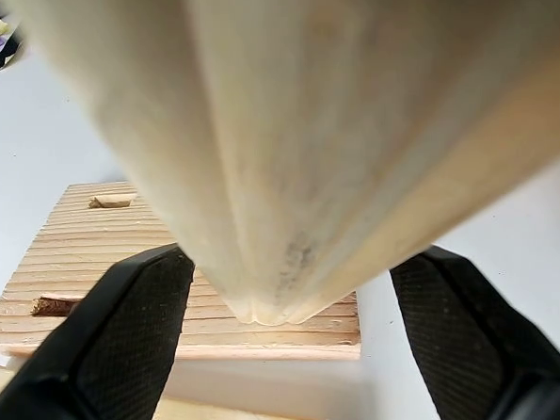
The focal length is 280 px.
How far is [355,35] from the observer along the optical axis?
8.0 cm

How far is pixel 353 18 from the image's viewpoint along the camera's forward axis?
0.08 meters

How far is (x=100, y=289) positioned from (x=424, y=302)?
7.8 centimetres

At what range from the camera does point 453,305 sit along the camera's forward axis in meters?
0.06

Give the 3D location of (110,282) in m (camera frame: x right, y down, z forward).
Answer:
(-0.039, 0.017, 0.064)

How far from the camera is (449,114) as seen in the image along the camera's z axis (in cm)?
8.2

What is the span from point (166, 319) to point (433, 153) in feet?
0.28

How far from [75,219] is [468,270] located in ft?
0.85

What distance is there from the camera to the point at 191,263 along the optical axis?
0.09 metres

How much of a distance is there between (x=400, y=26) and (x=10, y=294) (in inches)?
10.20

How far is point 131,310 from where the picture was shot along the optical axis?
62 millimetres

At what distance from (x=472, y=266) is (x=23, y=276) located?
259mm

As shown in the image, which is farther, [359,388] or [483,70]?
[359,388]

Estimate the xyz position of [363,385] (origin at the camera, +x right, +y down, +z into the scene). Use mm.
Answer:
(47, 98, 154)

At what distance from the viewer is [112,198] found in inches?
9.21

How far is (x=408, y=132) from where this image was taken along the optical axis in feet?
0.26

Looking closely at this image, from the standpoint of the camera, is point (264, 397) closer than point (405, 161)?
No

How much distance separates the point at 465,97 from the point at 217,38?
7.2cm

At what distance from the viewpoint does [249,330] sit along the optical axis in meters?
0.15

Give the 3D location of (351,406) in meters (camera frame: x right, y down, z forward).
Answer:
(0.039, 0.107, 0.149)

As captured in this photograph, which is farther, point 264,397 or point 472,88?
point 264,397
